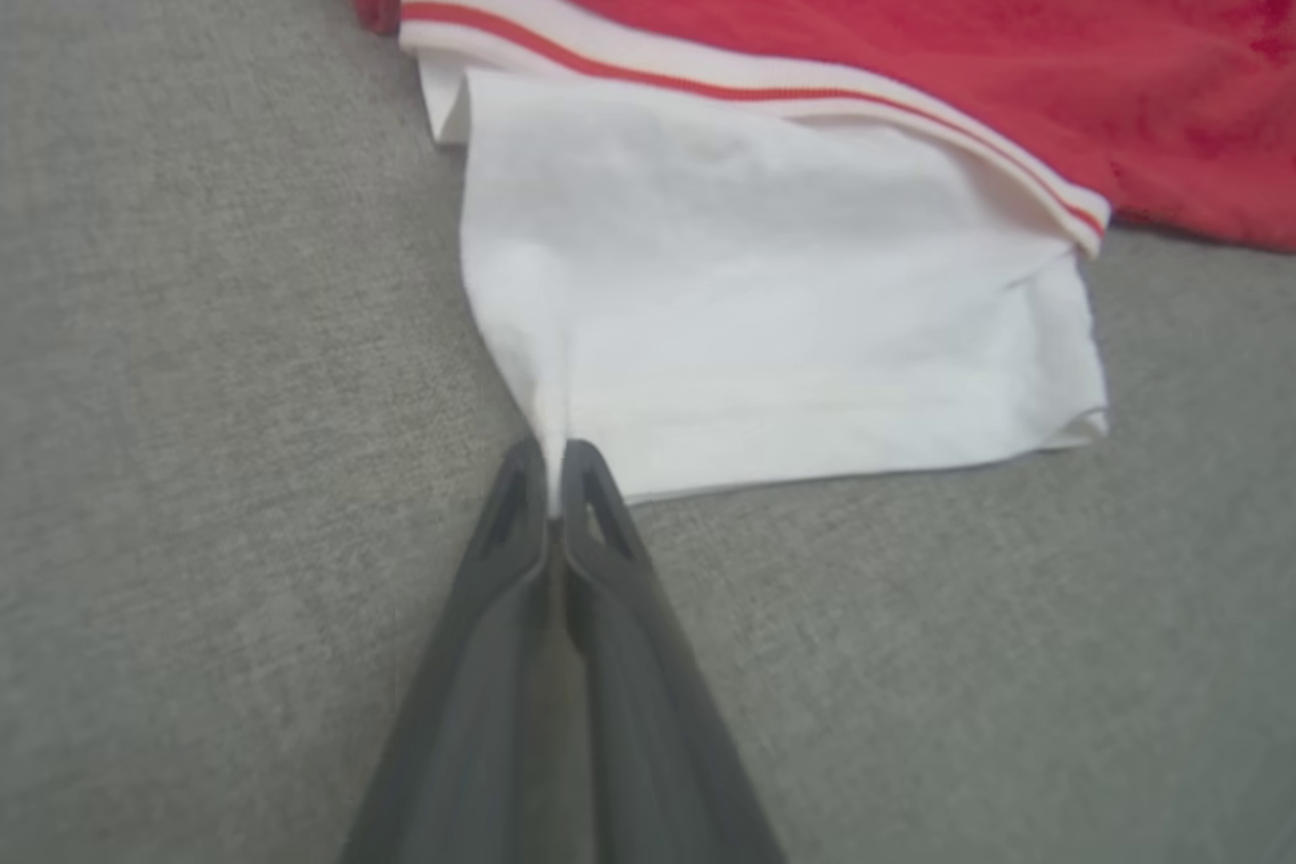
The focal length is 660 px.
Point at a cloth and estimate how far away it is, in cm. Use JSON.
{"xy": [776, 294], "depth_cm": 12.2}
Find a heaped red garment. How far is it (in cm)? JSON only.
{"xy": [1163, 40], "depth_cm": 18.2}
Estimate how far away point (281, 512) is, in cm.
8.8
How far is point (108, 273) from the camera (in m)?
0.095
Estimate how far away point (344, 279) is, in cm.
10.4
